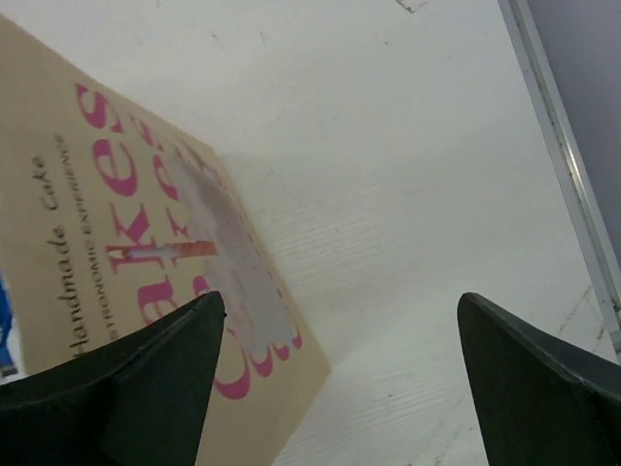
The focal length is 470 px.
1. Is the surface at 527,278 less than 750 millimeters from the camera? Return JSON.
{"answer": true}
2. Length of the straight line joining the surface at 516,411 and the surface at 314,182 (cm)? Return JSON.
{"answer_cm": 32.7}
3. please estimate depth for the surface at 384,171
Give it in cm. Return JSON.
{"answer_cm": 41.1}
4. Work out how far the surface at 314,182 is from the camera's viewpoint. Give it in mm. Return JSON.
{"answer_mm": 410}
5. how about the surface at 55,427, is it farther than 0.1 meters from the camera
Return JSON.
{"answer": false}
